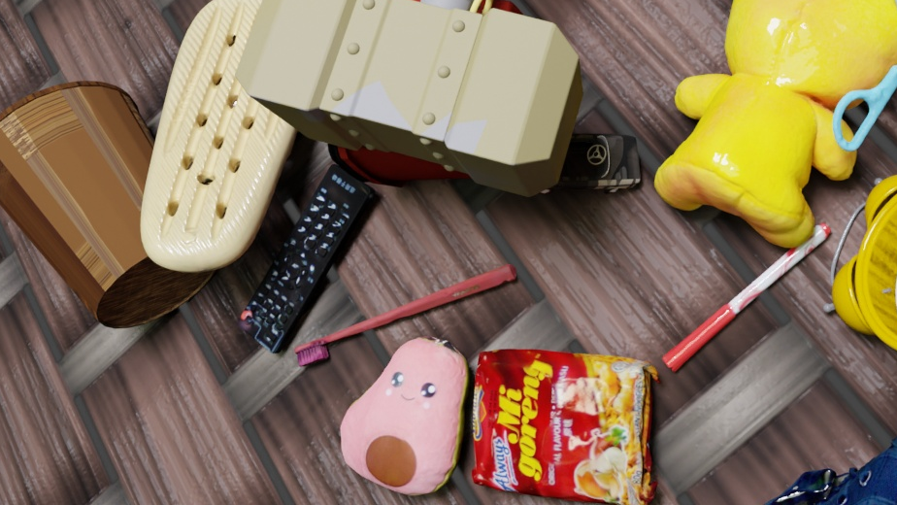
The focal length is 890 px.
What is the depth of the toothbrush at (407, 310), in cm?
67.1
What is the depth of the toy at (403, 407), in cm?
63.1
